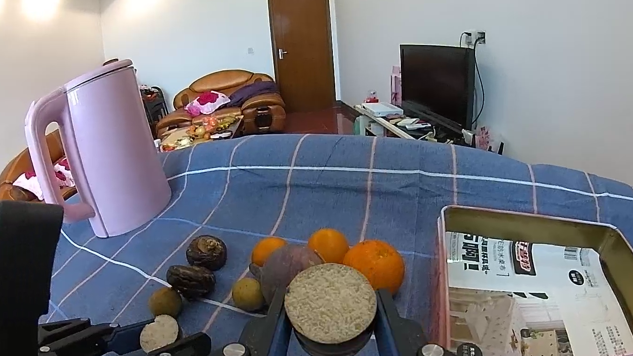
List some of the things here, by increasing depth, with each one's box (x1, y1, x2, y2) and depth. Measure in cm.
purple round fruit: [250, 244, 324, 304]; 18.4 cm
orange fruit: [343, 240, 405, 295]; 19.6 cm
small green fruit: [232, 277, 265, 312]; 19.6 cm
dark brown dried date: [166, 265, 215, 301]; 20.4 cm
orange fruit: [307, 228, 350, 263]; 22.5 cm
orange fruit: [251, 237, 287, 267]; 22.6 cm
dark brown dried date: [186, 235, 227, 271]; 24.1 cm
pink electric kettle: [25, 60, 171, 237]; 28.5 cm
black television: [400, 44, 475, 134]; 146.6 cm
brown leather sofa: [155, 69, 286, 138]; 298.7 cm

